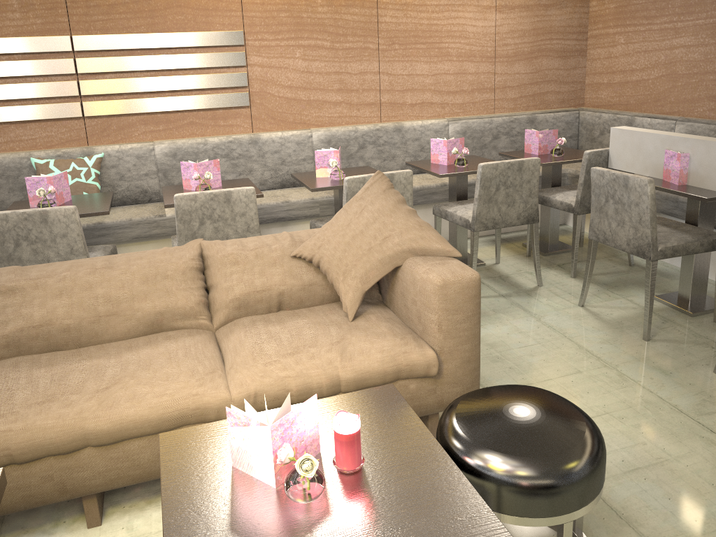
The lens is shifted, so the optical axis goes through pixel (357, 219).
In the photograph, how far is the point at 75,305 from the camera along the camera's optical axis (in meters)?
2.12

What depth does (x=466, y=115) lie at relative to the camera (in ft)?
15.9

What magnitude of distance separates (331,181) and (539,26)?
2.46 metres

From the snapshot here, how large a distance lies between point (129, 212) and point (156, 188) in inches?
12.0

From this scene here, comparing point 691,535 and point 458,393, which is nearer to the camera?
point 691,535

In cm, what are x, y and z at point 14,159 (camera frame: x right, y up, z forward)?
(-209, 36, 375)

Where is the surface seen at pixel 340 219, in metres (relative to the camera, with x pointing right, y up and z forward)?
(-0.06, 0.00, 2.33)

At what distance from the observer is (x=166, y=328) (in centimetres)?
224

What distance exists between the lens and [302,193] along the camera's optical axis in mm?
4151

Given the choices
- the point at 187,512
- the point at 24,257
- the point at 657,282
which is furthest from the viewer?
the point at 657,282

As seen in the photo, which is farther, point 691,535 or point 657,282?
point 657,282

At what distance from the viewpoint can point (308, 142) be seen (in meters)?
4.31

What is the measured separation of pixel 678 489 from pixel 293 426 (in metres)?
1.30

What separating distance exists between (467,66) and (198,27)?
201cm

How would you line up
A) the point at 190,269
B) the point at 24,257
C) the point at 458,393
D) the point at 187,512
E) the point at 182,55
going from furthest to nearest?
the point at 182,55 > the point at 24,257 > the point at 190,269 > the point at 458,393 > the point at 187,512

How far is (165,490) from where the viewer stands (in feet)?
4.58

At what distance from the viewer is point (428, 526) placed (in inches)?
49.5

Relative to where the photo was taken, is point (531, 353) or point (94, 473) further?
point (531, 353)

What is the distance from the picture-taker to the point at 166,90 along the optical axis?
4084 millimetres

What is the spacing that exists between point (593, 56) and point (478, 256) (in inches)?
82.4

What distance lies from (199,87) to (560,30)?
287 cm

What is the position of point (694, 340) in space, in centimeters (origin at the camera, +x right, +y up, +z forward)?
(156, -56, 286)

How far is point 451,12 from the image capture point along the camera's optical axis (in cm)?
461
